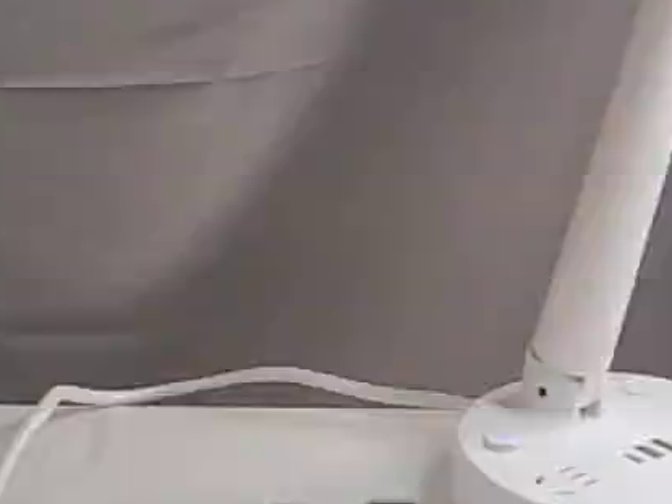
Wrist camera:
In this image, the depth of pixel 518,29 is roughly 5 feet.
The extra depth of pixel 248,182 over the lamp at 632,491 is 3 feet.
Pixel 352,198 and the lamp at 632,491 are 3 feet apart.
As far as I can tell, pixel 441,491 is 2 feet from the camera.
Out of pixel 546,365 and pixel 67,15, closest to the camera is pixel 546,365.
